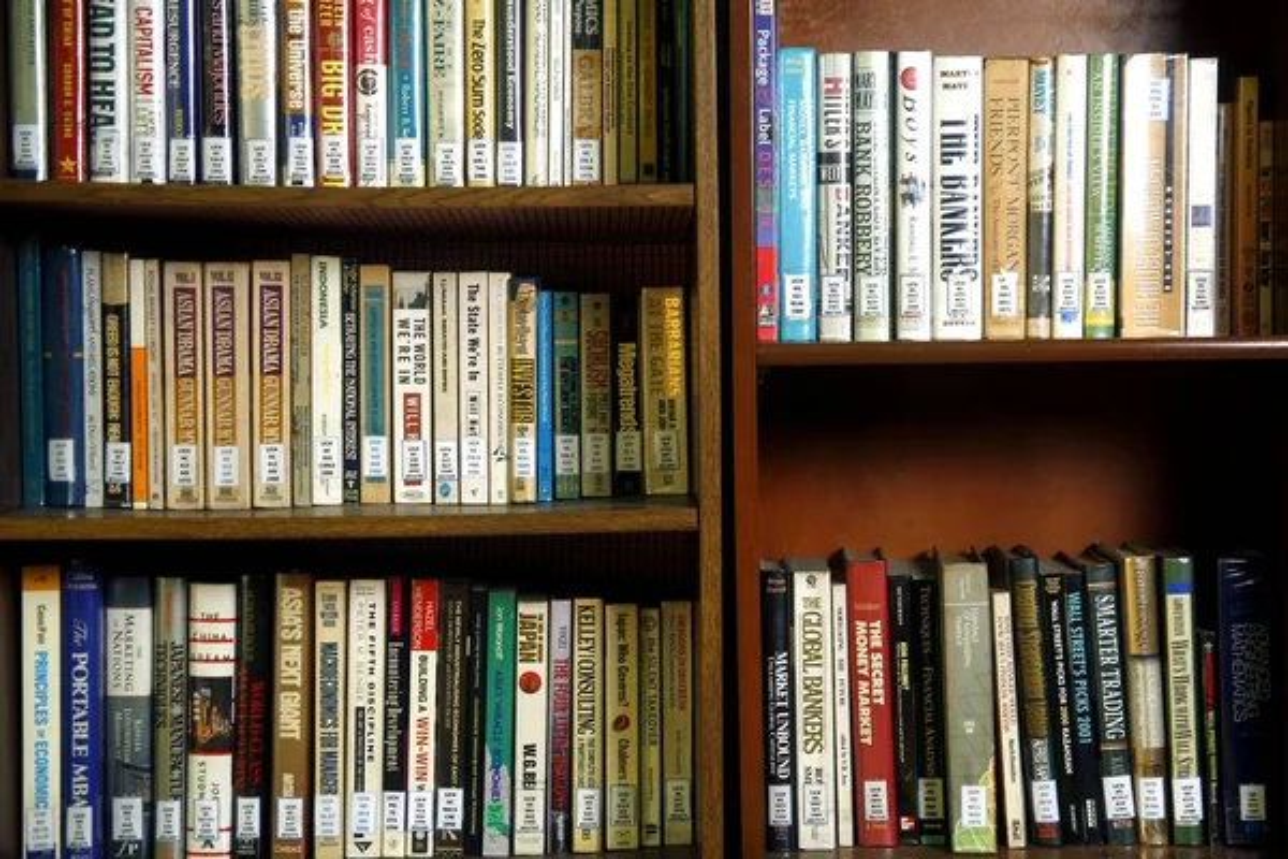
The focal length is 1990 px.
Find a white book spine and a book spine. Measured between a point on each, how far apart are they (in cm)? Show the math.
White book spine: pixel (913, 196), depth ≈ 161.9 cm
Book spine: pixel (797, 194), depth ≈ 161.7 cm
Difference in the image plane ≈ 9.5 cm
Depth difference = 161.9 - 161.7 = 0.2 cm
Total distance = √(difference in the image plane² + depth difference²) = √(9.5² + 0.2²) = 9.5 cm
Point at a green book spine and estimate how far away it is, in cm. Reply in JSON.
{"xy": [1181, 696], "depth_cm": 165.5}
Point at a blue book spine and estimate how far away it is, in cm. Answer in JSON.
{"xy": [1248, 694], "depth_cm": 164.9}
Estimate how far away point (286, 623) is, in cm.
163.4
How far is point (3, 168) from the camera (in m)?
1.60
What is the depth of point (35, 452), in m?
1.63
